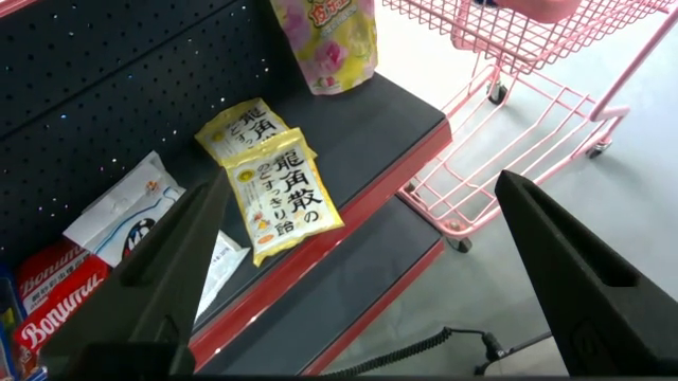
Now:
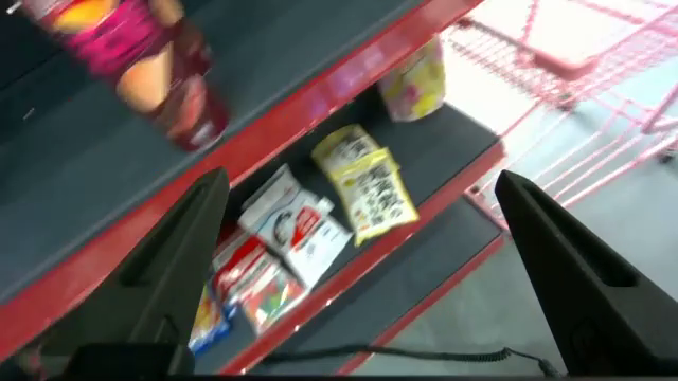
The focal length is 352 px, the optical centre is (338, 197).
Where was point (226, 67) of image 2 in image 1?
out of view
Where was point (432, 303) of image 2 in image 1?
[364, 326]
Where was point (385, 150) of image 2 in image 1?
[296, 131]
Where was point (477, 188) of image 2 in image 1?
[412, 185]
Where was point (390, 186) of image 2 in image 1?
[303, 179]
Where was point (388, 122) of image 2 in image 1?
[303, 95]
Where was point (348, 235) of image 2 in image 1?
[240, 252]
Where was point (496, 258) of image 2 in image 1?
[434, 267]
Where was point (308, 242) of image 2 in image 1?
hidden
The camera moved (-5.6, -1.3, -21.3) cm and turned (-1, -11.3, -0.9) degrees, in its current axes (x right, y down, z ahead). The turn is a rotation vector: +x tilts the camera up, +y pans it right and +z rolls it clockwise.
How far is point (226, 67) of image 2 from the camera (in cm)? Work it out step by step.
Match in image 1: out of view, so can't triangulate
Depth by eye ≈ 41.1 cm
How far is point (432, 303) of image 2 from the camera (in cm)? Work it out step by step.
Match in image 1: (364, 326)
Lens distortion: small
Without the rotation = (364, 326) rotated by (1, 11.3, 0.9) degrees = (433, 324)
Disparity in y = 324 - 303 = 21 px
Pixels from centre = 324 - 197 = 127 px
Depth = (focal length × move down - pixels from centre × move ahead) / disparity = (352 × (-1.3) - 127 × (-21.3)) / 21 = (-457.6 - (-2705.1)) / 21 = 2247.5 / 21 = 107.0 cm
